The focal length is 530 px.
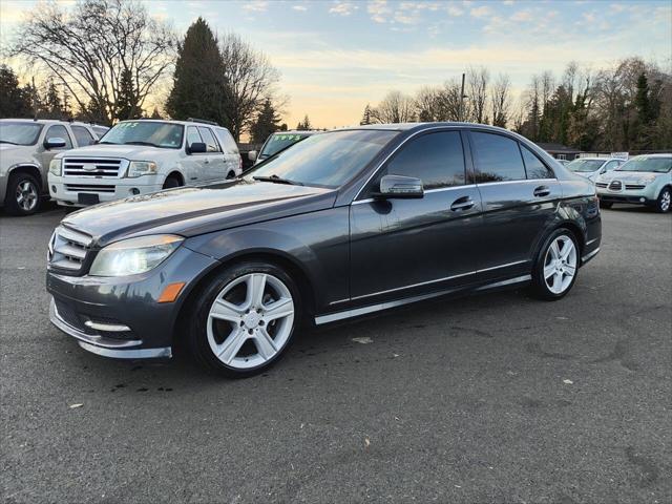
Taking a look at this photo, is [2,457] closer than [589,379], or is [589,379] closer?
[2,457]

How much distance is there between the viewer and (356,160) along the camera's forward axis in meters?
4.08

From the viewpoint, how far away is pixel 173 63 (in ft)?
147

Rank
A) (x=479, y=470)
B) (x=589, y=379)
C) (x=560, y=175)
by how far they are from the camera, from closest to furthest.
(x=479, y=470) < (x=589, y=379) < (x=560, y=175)

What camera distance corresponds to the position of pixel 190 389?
323 centimetres

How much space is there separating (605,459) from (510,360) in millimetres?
1219

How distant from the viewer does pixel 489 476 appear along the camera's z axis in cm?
244

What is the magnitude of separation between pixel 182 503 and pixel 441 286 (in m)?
2.67

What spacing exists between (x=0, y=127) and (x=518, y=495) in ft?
38.9

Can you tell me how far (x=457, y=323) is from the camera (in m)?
4.56

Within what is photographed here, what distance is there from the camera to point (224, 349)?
328cm

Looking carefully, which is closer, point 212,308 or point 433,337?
point 212,308

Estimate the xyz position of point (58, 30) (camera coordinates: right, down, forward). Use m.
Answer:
(-20.47, -16.29, 38.97)

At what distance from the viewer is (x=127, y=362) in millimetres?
3363

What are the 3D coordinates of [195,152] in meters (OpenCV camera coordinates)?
(-2.61, -1.85, 9.86)

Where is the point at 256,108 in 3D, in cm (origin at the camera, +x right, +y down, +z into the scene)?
(-762, -1377, 5081)

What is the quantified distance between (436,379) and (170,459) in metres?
1.73

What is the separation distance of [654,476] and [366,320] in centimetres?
227

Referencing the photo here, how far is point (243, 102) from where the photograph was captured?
49656 mm

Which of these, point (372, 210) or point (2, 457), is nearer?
point (2, 457)

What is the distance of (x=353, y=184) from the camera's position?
12.5 feet

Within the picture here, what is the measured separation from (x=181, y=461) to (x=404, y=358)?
1788mm

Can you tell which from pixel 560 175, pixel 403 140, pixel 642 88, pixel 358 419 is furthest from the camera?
pixel 642 88
